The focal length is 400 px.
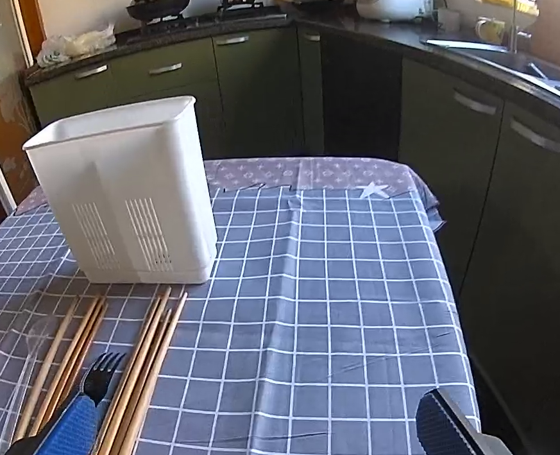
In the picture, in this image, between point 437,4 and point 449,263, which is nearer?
point 449,263

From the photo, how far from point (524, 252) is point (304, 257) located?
1.981 feet

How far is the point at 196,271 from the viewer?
0.342 metres

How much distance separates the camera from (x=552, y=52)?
93.1 cm

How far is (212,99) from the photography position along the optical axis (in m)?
1.817

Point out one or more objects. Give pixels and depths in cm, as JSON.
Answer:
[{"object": "fork", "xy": [101, 379], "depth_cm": 26.0}]

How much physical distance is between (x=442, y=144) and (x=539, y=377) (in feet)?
1.993

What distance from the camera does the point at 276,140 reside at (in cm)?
204.8

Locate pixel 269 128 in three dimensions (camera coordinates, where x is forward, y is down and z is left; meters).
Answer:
(1.992, -0.513, 0.051)

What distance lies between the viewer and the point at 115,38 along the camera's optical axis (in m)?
1.777

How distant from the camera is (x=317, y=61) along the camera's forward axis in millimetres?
1620

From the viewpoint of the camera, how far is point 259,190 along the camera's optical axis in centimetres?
48.5

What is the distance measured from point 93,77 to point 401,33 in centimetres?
129.8

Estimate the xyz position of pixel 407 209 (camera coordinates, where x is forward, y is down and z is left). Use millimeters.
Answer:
(433, -23, -144)

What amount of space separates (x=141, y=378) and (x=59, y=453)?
207 mm

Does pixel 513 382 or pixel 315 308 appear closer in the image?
pixel 315 308

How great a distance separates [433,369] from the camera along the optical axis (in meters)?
0.261

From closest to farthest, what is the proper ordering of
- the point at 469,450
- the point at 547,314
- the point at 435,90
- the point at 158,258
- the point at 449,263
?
the point at 469,450 < the point at 158,258 < the point at 547,314 < the point at 435,90 < the point at 449,263
